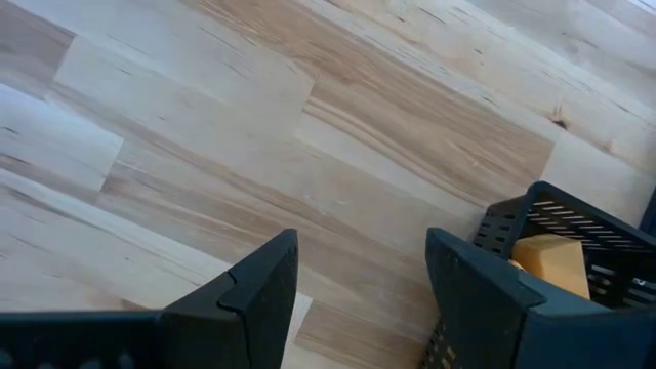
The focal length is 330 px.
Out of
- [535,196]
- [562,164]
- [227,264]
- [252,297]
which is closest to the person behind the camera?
[252,297]

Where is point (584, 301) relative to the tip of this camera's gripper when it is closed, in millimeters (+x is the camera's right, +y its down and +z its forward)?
(36, 3, -48)

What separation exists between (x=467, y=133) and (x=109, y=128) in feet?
0.749

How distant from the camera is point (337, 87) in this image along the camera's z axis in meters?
0.215

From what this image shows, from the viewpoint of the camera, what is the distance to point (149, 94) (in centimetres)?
20.0

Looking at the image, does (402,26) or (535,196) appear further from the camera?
(402,26)

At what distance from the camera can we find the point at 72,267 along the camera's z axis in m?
0.196

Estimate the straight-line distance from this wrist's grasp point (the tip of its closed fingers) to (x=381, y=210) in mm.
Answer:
113

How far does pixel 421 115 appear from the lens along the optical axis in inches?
8.78

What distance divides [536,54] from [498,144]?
0.070 metres

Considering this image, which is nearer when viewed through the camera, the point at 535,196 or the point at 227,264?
the point at 535,196

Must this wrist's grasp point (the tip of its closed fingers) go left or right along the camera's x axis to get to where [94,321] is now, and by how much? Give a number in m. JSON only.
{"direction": "left", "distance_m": 0.036}

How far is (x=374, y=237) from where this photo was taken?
220 mm

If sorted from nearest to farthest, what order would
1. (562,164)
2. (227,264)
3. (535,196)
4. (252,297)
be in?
(252,297) → (535,196) → (227,264) → (562,164)

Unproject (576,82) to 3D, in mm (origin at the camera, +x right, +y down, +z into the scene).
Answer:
(175, -75, 238)

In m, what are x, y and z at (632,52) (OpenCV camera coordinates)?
(0.220, -0.098, 0.244)

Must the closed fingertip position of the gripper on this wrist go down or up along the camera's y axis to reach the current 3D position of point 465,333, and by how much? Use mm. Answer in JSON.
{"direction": "down", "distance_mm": 17}

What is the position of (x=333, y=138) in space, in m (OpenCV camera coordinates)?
(-0.001, -0.030, 0.215)

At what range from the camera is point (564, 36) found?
23.6 cm

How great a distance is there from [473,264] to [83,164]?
21.9 cm

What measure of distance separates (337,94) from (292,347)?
0.545ft

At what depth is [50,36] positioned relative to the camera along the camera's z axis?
0.192 metres

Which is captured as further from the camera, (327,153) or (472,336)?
(327,153)

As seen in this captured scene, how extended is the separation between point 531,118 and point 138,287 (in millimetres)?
283

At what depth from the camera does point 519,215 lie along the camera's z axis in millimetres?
175

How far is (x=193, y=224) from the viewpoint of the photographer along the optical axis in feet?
0.671

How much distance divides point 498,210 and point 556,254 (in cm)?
4.3
